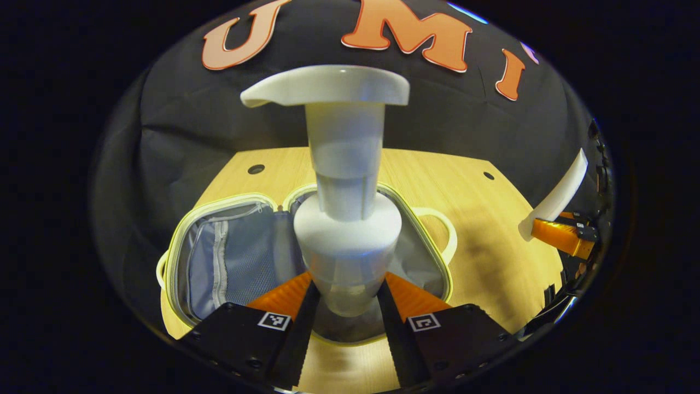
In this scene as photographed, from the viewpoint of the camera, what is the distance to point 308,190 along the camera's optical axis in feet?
1.103

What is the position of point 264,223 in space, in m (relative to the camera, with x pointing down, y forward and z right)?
(0.046, 0.282, -0.150)

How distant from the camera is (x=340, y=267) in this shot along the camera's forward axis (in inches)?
2.95

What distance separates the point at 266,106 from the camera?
1.349 ft

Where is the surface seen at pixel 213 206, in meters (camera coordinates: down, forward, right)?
(0.012, 0.285, -0.284)

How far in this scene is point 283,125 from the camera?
0.490m

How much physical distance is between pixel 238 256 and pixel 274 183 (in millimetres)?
281

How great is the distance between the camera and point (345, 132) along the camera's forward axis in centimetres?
5.2

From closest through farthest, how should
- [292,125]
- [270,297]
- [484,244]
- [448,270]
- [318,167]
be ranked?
[318,167], [270,297], [448,270], [484,244], [292,125]

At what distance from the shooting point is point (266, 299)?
0.087 metres

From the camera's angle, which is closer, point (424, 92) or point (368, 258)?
point (368, 258)

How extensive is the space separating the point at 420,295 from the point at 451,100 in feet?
2.083

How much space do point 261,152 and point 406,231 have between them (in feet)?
1.902

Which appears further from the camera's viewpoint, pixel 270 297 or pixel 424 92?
pixel 424 92

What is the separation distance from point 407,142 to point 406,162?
0.315 ft

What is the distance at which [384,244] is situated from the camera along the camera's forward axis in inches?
2.84

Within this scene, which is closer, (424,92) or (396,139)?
(424,92)

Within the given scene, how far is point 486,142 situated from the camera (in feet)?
1.858

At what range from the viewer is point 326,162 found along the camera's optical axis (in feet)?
0.198

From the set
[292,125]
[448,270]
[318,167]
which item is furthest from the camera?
[292,125]

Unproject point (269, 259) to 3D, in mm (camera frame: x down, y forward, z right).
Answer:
(99, 229, -119)

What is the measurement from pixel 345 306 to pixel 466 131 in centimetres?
75.3

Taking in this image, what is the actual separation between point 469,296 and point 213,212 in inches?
22.37
